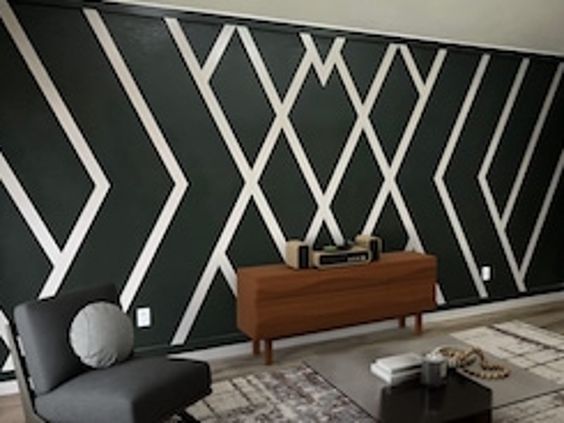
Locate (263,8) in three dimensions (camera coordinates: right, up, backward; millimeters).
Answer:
(-105, 1514, -4468)

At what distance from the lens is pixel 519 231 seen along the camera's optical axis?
567 centimetres

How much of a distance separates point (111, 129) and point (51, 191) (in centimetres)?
56

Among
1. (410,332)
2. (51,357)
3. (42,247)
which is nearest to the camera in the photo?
(51,357)

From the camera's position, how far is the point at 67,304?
3.42 meters

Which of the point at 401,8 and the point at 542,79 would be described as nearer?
the point at 401,8

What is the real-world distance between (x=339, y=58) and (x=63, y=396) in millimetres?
3154

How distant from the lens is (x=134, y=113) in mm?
4387

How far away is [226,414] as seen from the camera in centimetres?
363

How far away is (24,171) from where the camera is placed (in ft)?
13.7

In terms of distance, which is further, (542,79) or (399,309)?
(542,79)

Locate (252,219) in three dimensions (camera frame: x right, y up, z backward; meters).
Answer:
(-0.19, -0.06, -4.74)

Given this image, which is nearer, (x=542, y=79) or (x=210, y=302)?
(x=210, y=302)

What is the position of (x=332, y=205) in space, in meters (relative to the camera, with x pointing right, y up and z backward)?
(0.45, 0.05, -4.97)

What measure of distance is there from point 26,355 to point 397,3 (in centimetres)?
350

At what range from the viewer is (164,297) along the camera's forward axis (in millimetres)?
4549

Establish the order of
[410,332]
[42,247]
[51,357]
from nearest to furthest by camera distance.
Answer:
[51,357]
[42,247]
[410,332]

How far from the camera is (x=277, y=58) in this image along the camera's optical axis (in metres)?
4.69

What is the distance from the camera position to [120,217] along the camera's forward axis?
4.41 meters

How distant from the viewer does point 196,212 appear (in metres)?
4.59

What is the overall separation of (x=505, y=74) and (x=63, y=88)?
382cm

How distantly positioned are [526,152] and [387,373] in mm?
3551

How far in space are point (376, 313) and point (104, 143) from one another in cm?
234
